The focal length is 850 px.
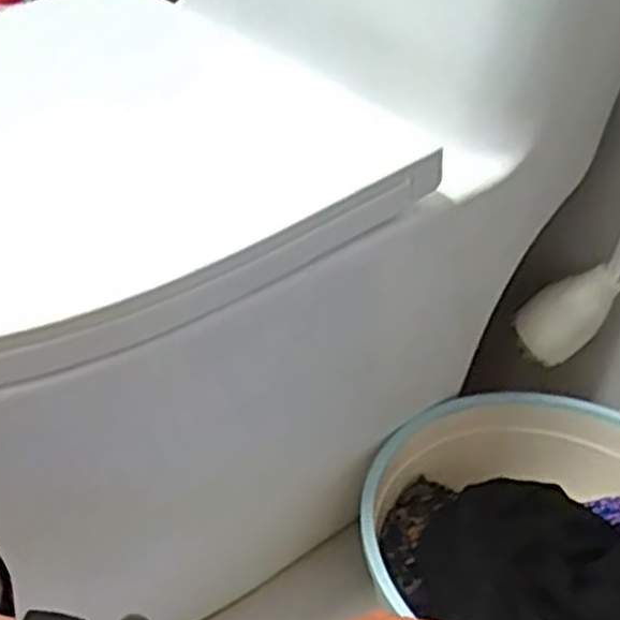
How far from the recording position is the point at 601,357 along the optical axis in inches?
35.39

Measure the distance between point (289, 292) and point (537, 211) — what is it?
296 mm

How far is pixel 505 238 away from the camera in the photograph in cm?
79.2

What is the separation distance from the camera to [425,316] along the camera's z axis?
0.790 m

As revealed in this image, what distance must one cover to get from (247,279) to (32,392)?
0.496ft

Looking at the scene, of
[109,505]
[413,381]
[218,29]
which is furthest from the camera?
[218,29]

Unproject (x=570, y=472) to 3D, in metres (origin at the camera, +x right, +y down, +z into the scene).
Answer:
(0.259, 0.167, 0.887)

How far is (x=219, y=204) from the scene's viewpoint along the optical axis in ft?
3.548

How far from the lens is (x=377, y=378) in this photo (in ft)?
2.615

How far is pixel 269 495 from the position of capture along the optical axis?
2.578 ft

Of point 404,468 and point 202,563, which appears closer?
point 202,563

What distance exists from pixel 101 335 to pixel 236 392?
0.163 metres

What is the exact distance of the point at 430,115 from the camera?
42.81 inches

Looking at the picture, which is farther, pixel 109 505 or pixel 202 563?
pixel 202 563

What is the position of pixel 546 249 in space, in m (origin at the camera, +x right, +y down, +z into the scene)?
(0.210, -0.049, 0.833)

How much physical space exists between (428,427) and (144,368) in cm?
41.5

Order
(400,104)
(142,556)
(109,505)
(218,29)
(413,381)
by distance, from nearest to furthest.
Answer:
(109,505), (142,556), (413,381), (218,29), (400,104)

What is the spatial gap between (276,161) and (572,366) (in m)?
0.419

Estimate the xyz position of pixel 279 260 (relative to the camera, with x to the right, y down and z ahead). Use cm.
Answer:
(-2.1, -3.0, 55.8)

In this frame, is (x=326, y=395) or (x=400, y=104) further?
(x=400, y=104)

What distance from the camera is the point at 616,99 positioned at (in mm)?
764

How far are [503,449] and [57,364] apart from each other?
541 millimetres

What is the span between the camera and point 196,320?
20.85 inches
